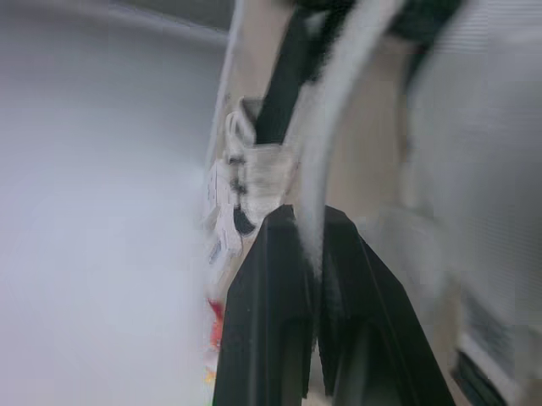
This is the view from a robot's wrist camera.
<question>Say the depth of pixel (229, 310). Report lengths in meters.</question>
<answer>Approximately 0.061 m</answer>
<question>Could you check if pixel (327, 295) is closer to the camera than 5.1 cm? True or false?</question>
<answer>False</answer>
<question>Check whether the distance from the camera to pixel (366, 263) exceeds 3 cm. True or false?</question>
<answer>True</answer>
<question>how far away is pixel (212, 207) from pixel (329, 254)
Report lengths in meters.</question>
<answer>Approximately 0.611 m</answer>
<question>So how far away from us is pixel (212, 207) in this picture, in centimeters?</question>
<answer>Approximately 66.3 cm</answer>
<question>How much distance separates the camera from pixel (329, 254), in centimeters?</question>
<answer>Approximately 6.6 cm</answer>
